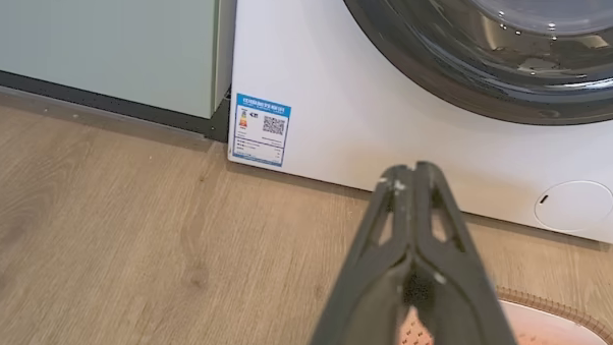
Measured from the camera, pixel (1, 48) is 67 centimetres away.
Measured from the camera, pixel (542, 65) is 49 centimetres away.
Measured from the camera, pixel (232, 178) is 74 centimetres away.
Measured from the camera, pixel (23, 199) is 69 centimetres away.
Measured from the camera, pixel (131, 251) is 65 centimetres away.
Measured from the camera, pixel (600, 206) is 65 centimetres away.
